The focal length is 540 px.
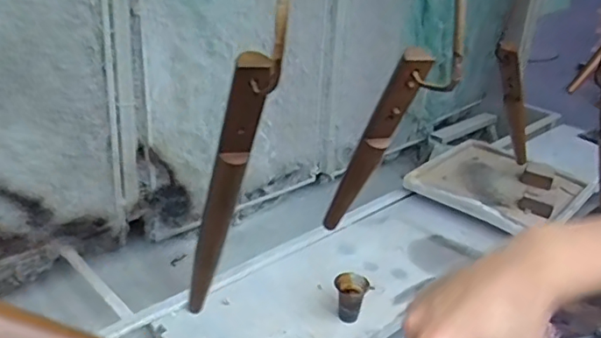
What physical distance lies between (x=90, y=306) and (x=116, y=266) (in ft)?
1.079

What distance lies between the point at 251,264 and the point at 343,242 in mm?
396

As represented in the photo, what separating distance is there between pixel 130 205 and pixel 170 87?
0.502 m

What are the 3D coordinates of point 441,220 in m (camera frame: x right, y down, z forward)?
(0.582, 0.211, 2.201)

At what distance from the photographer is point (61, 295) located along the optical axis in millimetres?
2091

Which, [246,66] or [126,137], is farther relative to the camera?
[126,137]

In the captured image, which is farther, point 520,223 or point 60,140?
point 520,223

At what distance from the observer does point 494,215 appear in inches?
85.78

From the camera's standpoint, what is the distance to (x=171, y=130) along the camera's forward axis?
7.204 ft

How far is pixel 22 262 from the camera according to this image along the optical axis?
1885 mm

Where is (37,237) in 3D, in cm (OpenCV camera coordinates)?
(-93.1, 24.3, 189.2)

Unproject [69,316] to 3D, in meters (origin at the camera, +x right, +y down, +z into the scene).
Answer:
(-0.868, 0.555, 2.012)

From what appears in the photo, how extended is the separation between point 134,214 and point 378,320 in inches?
42.16

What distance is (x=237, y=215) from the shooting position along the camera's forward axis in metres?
2.687

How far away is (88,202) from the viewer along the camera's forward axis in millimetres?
2045

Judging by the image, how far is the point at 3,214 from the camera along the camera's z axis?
1824 mm

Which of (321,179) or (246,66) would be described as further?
(321,179)

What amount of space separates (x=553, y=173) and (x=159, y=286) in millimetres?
1873

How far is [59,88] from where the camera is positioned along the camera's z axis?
1.813 meters

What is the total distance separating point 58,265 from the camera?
6.893ft

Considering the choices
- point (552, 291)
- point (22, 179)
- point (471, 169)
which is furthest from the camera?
point (471, 169)

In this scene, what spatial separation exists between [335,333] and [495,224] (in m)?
0.898

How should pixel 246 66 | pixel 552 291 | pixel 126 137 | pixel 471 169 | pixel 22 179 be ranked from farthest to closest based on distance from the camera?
1. pixel 471 169
2. pixel 126 137
3. pixel 22 179
4. pixel 246 66
5. pixel 552 291
